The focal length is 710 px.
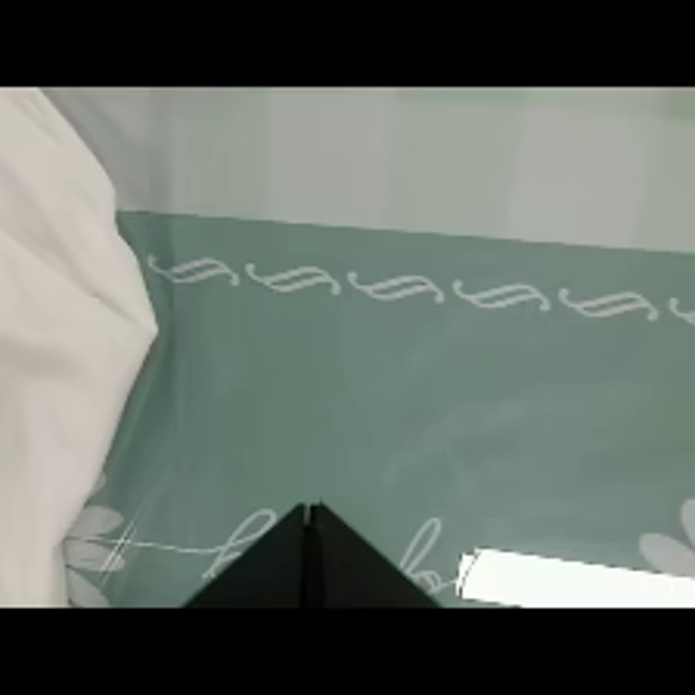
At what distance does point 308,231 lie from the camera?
0.25 meters

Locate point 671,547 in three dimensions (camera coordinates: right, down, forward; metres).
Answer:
(0.140, 0.061, 0.270)

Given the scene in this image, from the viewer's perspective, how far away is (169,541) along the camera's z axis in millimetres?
299

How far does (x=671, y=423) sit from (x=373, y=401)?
106mm

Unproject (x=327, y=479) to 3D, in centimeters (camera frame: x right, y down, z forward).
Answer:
(1.0, 3.7, 28.0)

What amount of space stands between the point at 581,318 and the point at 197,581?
0.19 metres

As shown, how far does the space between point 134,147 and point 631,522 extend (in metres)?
0.23

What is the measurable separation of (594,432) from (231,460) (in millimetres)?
137

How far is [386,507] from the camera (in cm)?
28.1

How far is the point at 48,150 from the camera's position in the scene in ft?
0.79

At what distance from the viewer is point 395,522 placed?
0.927 feet

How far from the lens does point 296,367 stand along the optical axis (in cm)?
26.5

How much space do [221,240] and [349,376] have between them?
0.222 ft

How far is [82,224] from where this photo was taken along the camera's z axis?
0.24 m

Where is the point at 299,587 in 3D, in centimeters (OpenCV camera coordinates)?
(-0.1, 4.7, 16.4)

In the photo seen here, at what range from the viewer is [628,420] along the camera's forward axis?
25.7 cm

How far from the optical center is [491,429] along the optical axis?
10.41 inches
